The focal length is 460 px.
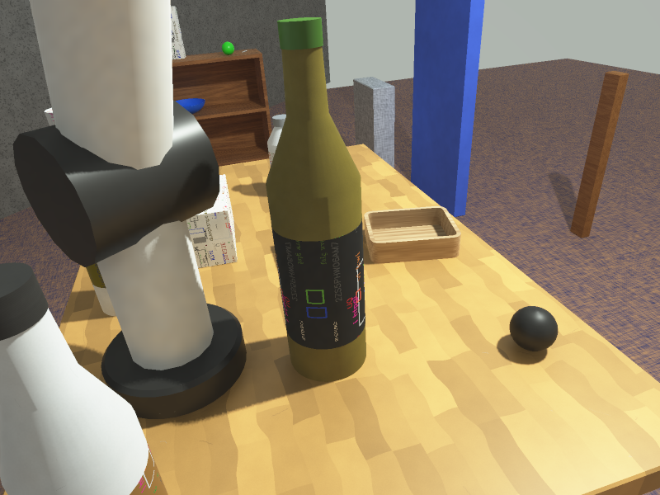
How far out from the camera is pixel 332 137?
0.341 m

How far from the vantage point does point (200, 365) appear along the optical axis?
0.411m

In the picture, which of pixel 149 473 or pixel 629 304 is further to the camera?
pixel 629 304

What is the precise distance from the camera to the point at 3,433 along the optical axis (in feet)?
0.645

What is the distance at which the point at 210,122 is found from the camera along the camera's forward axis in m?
2.425

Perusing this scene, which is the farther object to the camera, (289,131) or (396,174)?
(396,174)

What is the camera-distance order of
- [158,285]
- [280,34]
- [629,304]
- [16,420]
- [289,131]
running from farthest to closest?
[629,304] → [158,285] → [289,131] → [280,34] → [16,420]

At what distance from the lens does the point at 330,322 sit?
1.301ft

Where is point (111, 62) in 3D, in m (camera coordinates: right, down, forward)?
(-0.125, -0.106, 0.266)

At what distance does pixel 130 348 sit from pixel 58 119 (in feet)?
0.675

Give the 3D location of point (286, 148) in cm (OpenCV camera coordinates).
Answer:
(-3.2, -7.3, 34.0)

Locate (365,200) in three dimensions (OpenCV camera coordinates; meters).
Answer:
(0.060, -0.079, 0.776)

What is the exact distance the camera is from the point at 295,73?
318mm

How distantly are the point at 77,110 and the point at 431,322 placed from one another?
0.374 metres

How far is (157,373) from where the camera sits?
40.6 centimetres

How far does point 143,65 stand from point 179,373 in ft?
0.831

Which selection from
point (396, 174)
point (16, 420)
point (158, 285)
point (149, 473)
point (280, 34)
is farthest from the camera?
point (396, 174)

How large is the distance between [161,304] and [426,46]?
2.106 metres

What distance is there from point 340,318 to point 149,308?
0.515ft

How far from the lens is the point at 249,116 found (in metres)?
2.466

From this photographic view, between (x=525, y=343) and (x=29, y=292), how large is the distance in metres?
0.398

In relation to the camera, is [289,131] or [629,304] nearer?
[289,131]

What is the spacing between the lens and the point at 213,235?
602 millimetres
